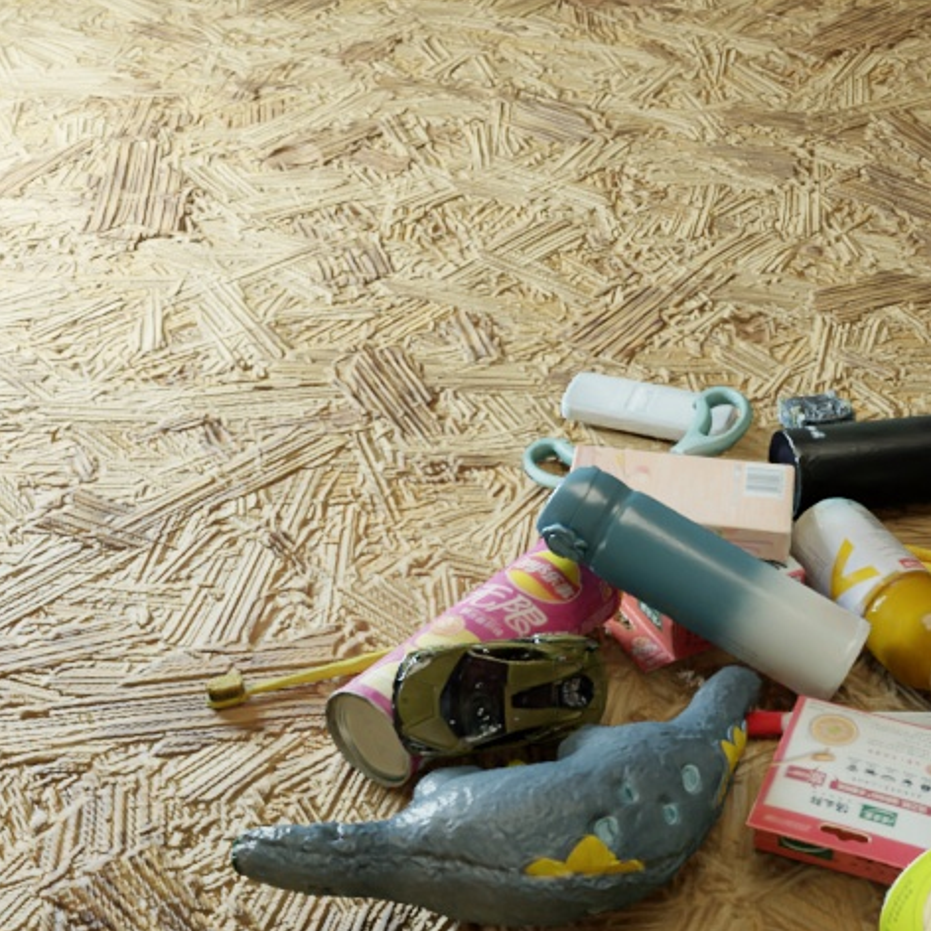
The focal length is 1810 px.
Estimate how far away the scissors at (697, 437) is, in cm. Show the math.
Edge pixels: (523, 455), (752, 409)
Real span across the view ≈ 17.6 cm
Apparent span = √((752 − 523)² + (455 − 409)²) = 234 px
Distance = focal length × real span ÷ apparent span = 1810 × 17.6 ÷ 234 = 136.1 cm
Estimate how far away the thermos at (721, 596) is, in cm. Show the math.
Edge pixels: (553, 492), (850, 670)
Real span across the view ≈ 22.1 cm
Apparent span = √((850 − 553)² + (670 − 492)²) = 346 px
Distance = focal length × real span ÷ apparent span = 1810 × 22.1 ÷ 346 = 115.6 cm
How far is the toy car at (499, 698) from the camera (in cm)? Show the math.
Edge pixels: (392, 710), (607, 681)
Real span across the view ≈ 13.0 cm
Apparent span = √((607 − 392)² + (710 − 681)²) = 217 px
Distance = focal length × real span ÷ apparent span = 1810 × 13.0 ÷ 217 = 108.4 cm
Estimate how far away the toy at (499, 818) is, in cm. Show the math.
Edge pixels: (231, 865), (760, 685)
Real span across the view ≈ 31.5 cm
Apparent span = √((760 − 231)² + (865 − 685)²) = 559 px
Distance = focal length × real span ÷ apparent span = 1810 × 31.5 ÷ 559 = 102.0 cm
